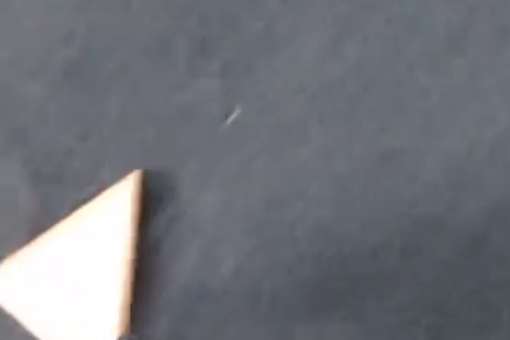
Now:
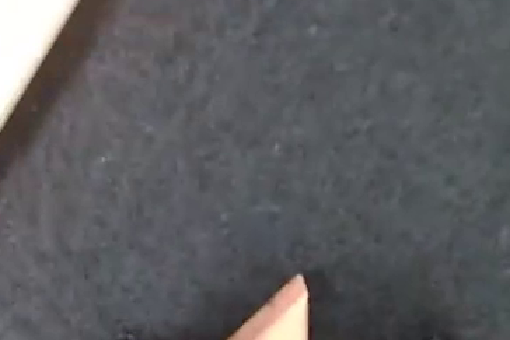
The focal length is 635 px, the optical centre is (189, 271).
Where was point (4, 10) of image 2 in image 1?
out of view
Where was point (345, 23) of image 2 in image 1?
out of view
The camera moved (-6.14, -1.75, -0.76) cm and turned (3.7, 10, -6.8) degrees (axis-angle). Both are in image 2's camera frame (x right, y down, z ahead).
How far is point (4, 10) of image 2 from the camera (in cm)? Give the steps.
In image 1: out of view, so can't triangulate
Depth ≈ 8.5 cm
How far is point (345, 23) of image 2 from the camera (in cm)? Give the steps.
In image 1: out of view, so can't triangulate
Depth ≈ 8.9 cm
